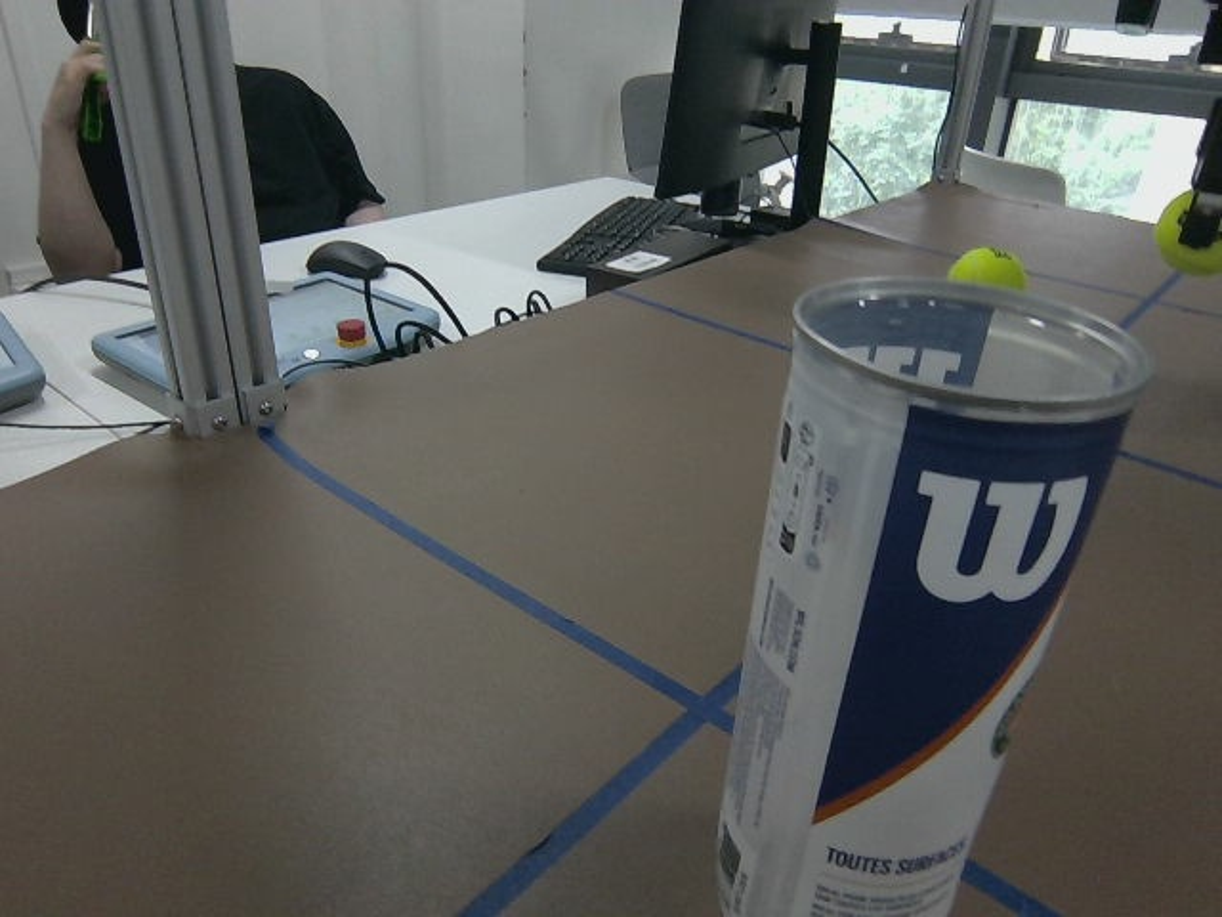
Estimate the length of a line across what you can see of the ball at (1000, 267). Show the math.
Actual span ≈ 6.1 cm
Endpoints: (955, 261), (1025, 271)
Apparent span = √((1025 − 955)² + (271 − 261)²) = 71 px
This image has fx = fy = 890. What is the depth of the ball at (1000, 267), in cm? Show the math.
Distance from the camera = focal length × actual span ÷ apparent span = 890 × 6.1 ÷ 71 = 76.5 cm
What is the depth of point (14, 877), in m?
0.301
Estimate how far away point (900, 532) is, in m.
0.188
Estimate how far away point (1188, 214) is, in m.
0.607
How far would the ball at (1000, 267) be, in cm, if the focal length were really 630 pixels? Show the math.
Distance from the camera = focal length × actual span ÷ apparent span = 630 × 6.1 ÷ 71 = 54.1 cm
